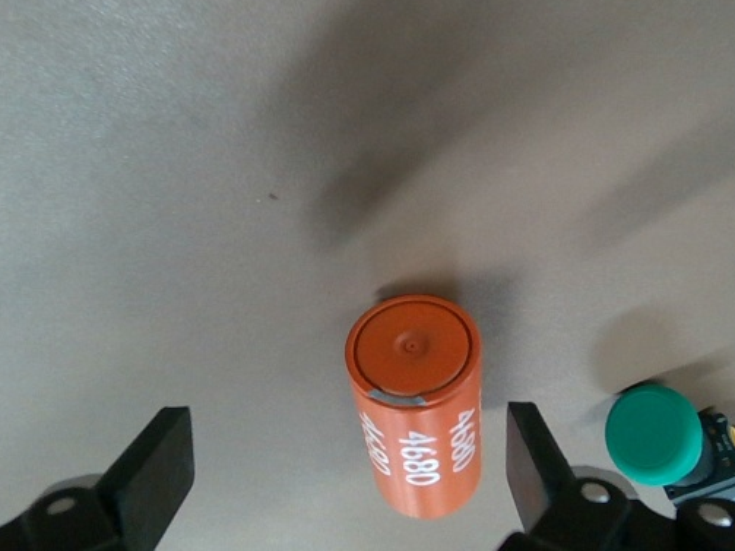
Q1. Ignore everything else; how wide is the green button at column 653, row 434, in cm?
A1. 3.6 cm

